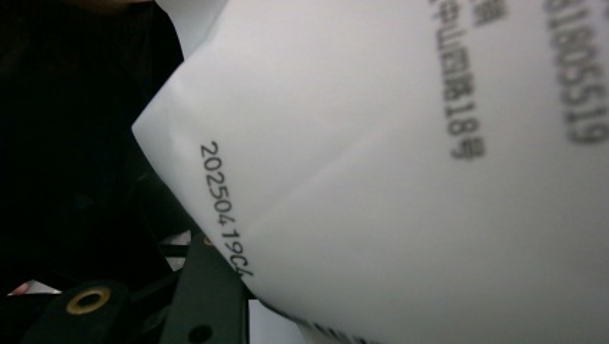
Who's farther from the camera here, the spot at pixel <421, 78> or the spot at pixel <196, 278>? the spot at pixel <196, 278>
need distance the spot at pixel <474, 118> to the spot at pixel <421, 78> 1.0 centimetres
how far away is the spot at pixel <483, 218> from the camera in this shot 4.9 centimetres
If I drew a straight line from the spot at pixel <438, 106> to the spot at pixel <196, 278>, how long would it be? 6.2 centimetres
If you stretched a string from the spot at pixel <496, 162> straight to the spot at pixel <483, 218>, how long would it be? 0.9 centimetres
Need depth of the spot at pixel <474, 118> from the camera. 4.7 centimetres
Tell me the distance from the camera to the spot at pixel <496, 162>. 4.7 centimetres
